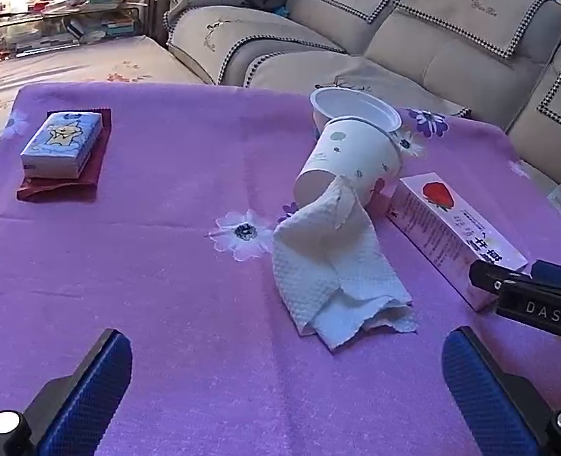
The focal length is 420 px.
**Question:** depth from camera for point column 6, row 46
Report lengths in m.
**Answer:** Point column 6, row 46 has a depth from the camera of 1.807 m.

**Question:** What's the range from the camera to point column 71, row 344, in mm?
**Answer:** Point column 71, row 344 appears at a camera distance of 213 mm.

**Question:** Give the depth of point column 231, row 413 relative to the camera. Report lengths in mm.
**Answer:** Point column 231, row 413 sits 204 mm from the camera.

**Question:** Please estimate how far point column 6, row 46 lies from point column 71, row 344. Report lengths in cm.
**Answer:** The Euclidean distance from point column 6, row 46 to point column 71, row 344 measures 238.4 cm.

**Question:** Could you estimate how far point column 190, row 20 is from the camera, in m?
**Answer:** From the lens, point column 190, row 20 is about 1.750 m away.

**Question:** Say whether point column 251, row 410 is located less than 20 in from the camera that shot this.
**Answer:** Yep.

